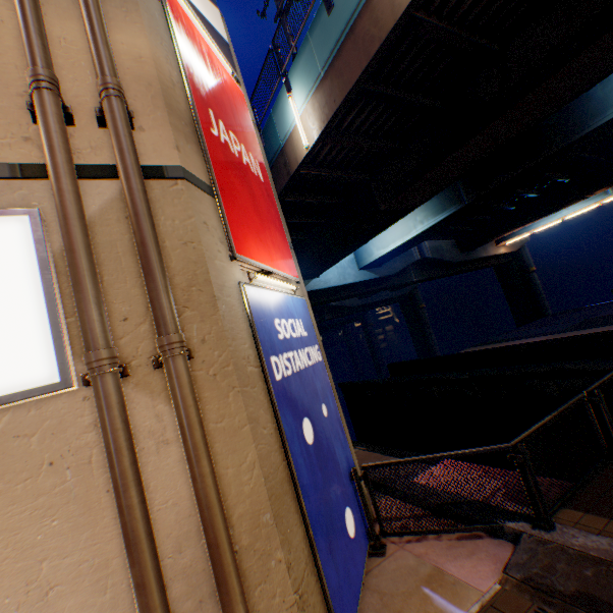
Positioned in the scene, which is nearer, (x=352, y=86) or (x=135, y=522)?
(x=135, y=522)

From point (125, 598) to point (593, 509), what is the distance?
5938 mm

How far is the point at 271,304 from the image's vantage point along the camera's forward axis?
4665 millimetres

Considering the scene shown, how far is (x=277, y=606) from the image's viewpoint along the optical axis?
294cm

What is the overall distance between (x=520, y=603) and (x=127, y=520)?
4.46m

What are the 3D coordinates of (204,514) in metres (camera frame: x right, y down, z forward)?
(-0.82, 1.66, 2.57)

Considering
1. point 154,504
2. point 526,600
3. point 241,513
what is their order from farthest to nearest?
point 526,600
point 241,513
point 154,504

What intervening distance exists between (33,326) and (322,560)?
12.2 feet

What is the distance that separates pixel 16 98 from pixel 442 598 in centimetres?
730

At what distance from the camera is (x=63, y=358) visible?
8.20ft

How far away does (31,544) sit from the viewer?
91.5 inches

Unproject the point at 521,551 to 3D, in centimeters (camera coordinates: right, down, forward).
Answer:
(283, 323, 434)

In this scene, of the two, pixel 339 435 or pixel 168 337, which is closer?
pixel 168 337

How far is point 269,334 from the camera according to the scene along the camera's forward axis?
4.26 meters

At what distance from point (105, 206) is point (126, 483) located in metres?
2.49

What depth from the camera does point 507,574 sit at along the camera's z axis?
416cm

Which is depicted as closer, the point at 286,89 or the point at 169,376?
the point at 169,376

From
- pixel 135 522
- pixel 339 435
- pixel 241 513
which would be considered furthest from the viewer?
pixel 339 435

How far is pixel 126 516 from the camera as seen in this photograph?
7.65 ft

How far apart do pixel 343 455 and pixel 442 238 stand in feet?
85.3

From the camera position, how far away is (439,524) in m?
5.18

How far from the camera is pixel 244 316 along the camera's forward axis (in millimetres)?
3909

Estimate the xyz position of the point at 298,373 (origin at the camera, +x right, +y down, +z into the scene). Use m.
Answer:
(-0.12, 0.99, 4.84)
